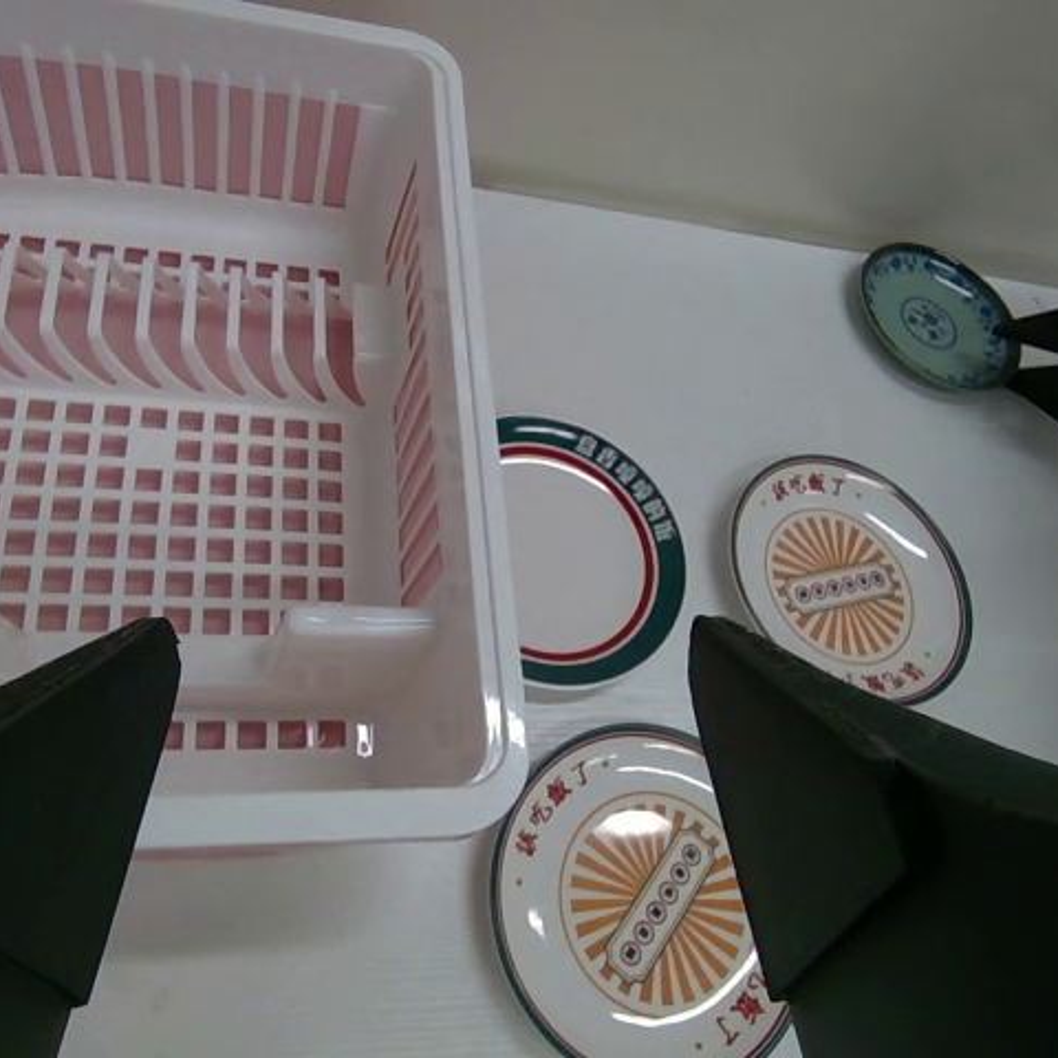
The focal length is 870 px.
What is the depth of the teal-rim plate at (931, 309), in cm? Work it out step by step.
Actual span ≈ 14.9 cm
Edge pixels: (873, 252), (1002, 382)
Span in pixels = √((1002 - 873)² + (382 - 252)²) = 183 px
Depth = focal length × actual span / span in pixels = 870 × 14.9 / 183 = 70.8 cm
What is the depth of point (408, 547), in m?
0.44
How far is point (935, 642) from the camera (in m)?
0.56
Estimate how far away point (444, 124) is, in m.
0.45
